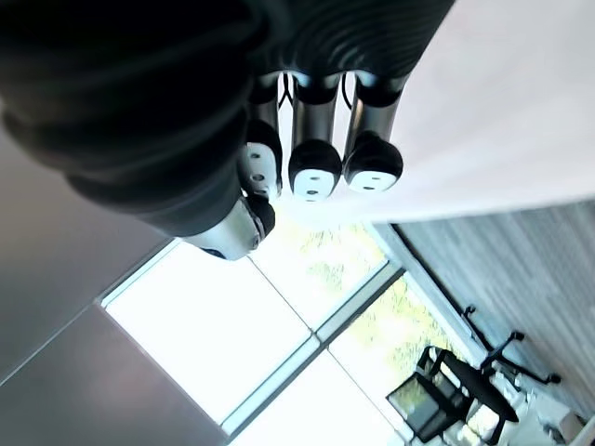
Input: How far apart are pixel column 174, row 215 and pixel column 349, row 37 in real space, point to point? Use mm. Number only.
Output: 57
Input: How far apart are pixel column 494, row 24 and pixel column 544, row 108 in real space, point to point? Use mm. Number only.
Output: 67
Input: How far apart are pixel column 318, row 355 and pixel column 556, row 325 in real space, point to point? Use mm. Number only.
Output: 1572
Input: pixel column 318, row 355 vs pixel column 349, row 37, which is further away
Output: pixel column 318, row 355
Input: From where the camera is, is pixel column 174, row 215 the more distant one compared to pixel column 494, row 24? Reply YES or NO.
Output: NO
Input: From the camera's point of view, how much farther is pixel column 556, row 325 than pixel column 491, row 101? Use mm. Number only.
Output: 1213
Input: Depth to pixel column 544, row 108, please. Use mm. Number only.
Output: 194
